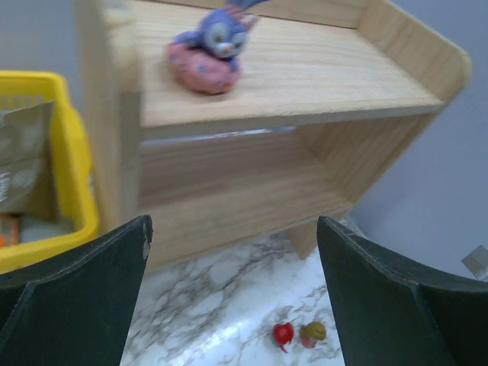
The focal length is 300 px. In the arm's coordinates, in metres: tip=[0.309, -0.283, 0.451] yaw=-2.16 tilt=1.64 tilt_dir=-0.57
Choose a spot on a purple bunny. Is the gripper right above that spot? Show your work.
Purple bunny: pixel (221, 34)
Where the gripper would land: (175, 348)
Gap right in the image: about -0.023 m, after correcting for the viewing angle (in raw pixels, the point is right of the landing spot)
Gap up in the image: about 0.118 m
Image right, in the arm's axes = (cos(yaw), sin(yaw)) = (cos(-2.16), sin(-2.16)) = (-0.556, -0.831)
Image up, in the arm's axes = (-sin(yaw), cos(yaw)) = (0.831, -0.556)
Move = gap right * image right + gap up * image up = -0.023 * (-0.556, -0.831) + 0.118 * (0.831, -0.556) = (0.111, -0.046) m
Target = tip + move = (0.309, -0.283) + (0.111, -0.046) = (0.420, -0.329) m
Distance to move = sqrt(0.111^2 + (-0.046)^2) = 0.120 m
Lined up (within 0.02 m)? 0.120 >= 0.02, so no
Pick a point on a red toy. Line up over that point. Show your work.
Red toy: pixel (284, 333)
Where the gripper would land: (175, 348)
Gap right in the image: about 0.193 m
Gap up in the image: about 0.082 m
Image right, in the arm's axes = (cos(yaw), sin(yaw)) = (cos(-2.16), sin(-2.16)) = (-0.556, -0.831)
Image up, in the arm's axes = (-sin(yaw), cos(yaw)) = (0.831, -0.556)
Move = gap right * image right + gap up * image up = 0.193 * (-0.556, -0.831) + 0.082 * (0.831, -0.556) = (-0.039, -0.206) m
Target = tip + move = (0.309, -0.283) + (-0.039, -0.206) = (0.270, -0.489) m
Distance to move = sqrt((-0.039)^2 + (-0.206)^2) = 0.210 m
Already lined up (within 0.02 m)? 0.210 >= 0.02, so no
